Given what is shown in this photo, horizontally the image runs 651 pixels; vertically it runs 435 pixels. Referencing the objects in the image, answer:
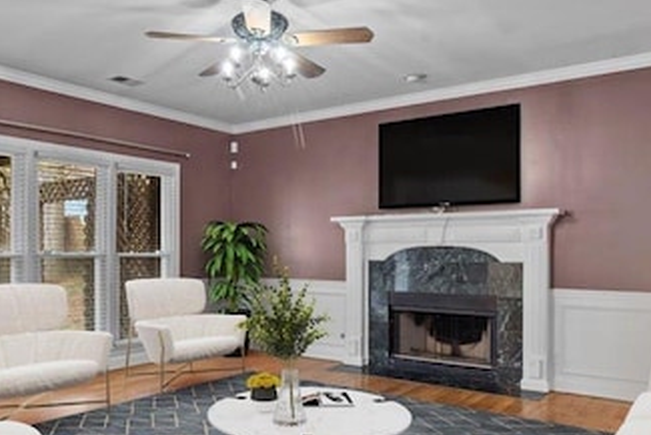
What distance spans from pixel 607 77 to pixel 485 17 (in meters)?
1.68

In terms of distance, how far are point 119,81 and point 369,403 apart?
147 inches

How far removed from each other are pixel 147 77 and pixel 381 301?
3088 mm

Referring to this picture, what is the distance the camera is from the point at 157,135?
6.45 metres

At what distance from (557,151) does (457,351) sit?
2008 mm

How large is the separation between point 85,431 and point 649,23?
4.62m

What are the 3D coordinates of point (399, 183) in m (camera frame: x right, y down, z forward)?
(0.71, -0.33, 6.21)

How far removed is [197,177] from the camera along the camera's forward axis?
22.7 feet

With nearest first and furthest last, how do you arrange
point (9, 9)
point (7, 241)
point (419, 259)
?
point (9, 9), point (7, 241), point (419, 259)

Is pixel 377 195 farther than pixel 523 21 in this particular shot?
Yes

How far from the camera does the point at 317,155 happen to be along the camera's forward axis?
22.3 ft

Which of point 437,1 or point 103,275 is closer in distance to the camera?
point 437,1

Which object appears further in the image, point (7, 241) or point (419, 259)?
point (419, 259)

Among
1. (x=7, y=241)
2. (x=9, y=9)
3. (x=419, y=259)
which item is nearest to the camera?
(x=9, y=9)

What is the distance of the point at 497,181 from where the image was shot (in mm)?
5716

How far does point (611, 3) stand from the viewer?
4044mm

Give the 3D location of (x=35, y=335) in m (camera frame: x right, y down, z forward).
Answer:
(-2.13, 0.86, 4.25)

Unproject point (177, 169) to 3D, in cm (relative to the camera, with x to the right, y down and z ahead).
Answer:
(-164, -52, 664)

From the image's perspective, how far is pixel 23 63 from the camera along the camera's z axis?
4.91 m

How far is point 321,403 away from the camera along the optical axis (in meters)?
3.41

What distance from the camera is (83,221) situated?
223 inches

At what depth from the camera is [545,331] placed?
535 cm

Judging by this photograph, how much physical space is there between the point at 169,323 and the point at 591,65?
164 inches
